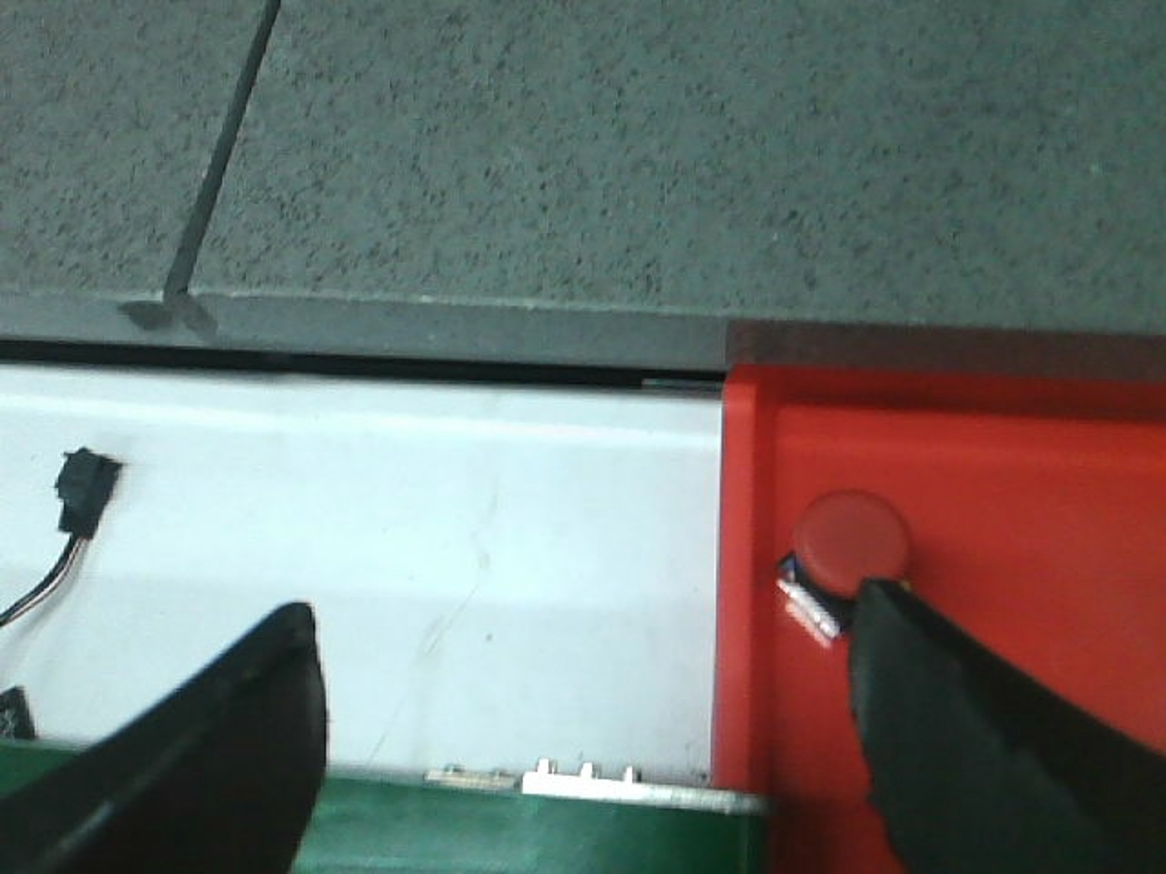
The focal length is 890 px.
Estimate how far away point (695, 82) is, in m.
0.360
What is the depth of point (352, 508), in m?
0.409
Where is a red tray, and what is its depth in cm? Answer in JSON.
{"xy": [1026, 483], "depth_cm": 37.3}
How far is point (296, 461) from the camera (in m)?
0.422
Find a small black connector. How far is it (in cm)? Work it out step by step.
Pixel: (86, 477)
Endpoints: (67, 530), (96, 454)
Size in the image = sqrt((96 - 67)^2 + (530 - 454)^2) = 81 px
True size: about 3.7 cm
Depth = focal length * true size / size in the image = 890 * 3.7 / 81 = 40.7 cm
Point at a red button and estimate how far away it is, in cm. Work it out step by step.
Pixel: (851, 538)
Endpoints: (799, 559), (904, 521)
Size in the image = sqrt((904 - 799)^2 + (559 - 521)^2) = 112 px
True size: about 3.7 cm
Depth = focal length * true size / size in the image = 890 * 3.7 / 112 = 29.4 cm
